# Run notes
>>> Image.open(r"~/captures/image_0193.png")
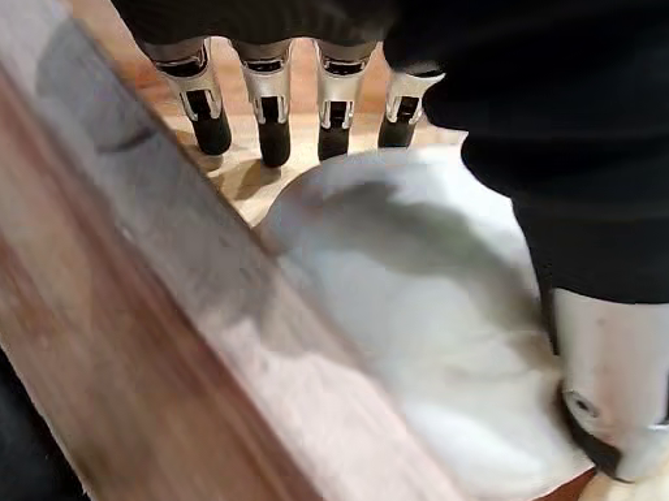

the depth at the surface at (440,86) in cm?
6.5 centimeters
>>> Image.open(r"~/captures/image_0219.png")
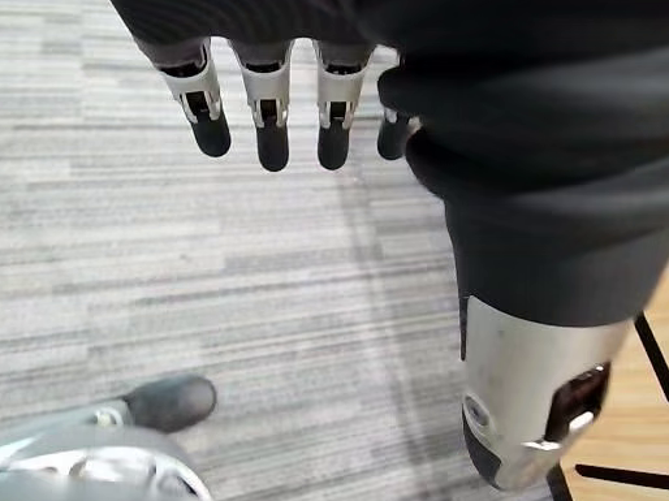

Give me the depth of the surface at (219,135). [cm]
15.3 centimeters
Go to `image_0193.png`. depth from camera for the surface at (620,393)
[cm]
4.9 centimeters
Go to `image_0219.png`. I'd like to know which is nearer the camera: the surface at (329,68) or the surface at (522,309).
The surface at (522,309)
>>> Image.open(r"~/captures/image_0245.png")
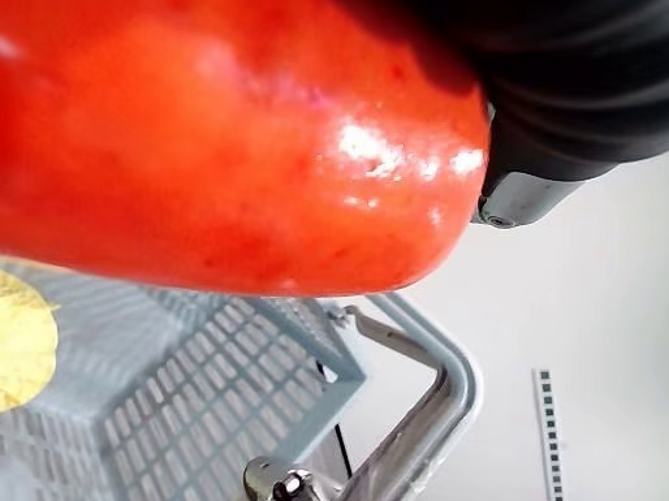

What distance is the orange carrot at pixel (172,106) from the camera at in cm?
6.2 centimeters
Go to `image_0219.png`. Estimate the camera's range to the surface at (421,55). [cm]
4.9 centimeters
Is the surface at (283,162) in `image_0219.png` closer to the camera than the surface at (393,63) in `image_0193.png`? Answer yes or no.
No
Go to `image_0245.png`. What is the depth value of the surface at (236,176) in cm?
7.0 centimeters
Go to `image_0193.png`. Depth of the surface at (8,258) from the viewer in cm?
6.3 centimeters
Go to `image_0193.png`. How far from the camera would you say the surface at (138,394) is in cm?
5.4 centimeters
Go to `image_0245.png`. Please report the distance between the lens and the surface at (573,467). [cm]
107.1 centimeters
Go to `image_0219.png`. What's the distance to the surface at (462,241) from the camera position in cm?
6.3 centimeters
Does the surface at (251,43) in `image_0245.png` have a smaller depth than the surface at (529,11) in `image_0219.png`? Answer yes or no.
No
